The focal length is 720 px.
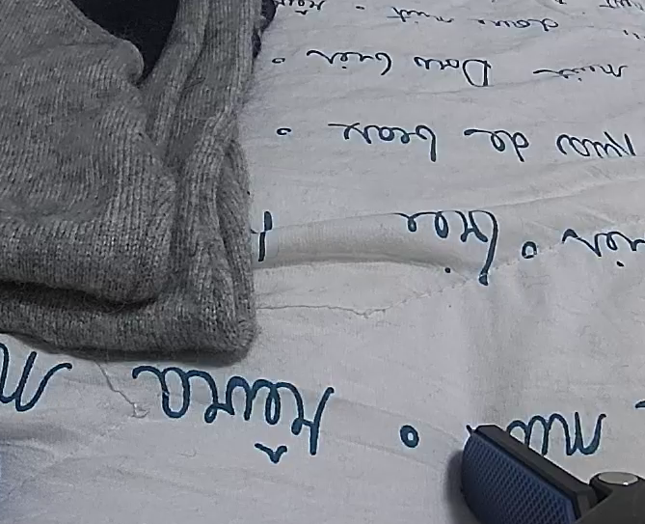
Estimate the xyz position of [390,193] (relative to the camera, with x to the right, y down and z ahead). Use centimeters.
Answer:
(2.0, -2.0, 21.1)

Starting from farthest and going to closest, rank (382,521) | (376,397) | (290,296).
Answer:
(290,296), (376,397), (382,521)

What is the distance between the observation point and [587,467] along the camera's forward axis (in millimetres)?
140

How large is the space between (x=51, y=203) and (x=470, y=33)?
0.792ft

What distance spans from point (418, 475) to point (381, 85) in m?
0.17

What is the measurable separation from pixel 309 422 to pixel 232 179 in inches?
2.70

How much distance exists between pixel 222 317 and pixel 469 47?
0.726 ft

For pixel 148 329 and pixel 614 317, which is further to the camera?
pixel 614 317

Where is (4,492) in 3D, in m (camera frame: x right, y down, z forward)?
(-0.060, 0.044, 0.122)

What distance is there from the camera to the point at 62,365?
144 mm

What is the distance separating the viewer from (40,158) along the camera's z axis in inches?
7.07

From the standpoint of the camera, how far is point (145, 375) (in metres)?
0.15

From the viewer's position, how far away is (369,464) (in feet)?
0.45

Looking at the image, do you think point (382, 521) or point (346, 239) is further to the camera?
point (346, 239)

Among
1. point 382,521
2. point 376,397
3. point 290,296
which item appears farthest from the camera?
point 290,296

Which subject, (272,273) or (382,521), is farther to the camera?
(272,273)

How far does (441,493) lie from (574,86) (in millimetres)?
214

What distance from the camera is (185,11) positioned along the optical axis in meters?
0.25

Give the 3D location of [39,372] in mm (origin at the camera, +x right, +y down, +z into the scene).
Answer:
(-60, 23, 142)

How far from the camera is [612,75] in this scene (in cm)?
30.3

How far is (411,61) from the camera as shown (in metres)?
0.30

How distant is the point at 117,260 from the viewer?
141 millimetres

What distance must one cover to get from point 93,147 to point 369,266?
7.6 cm
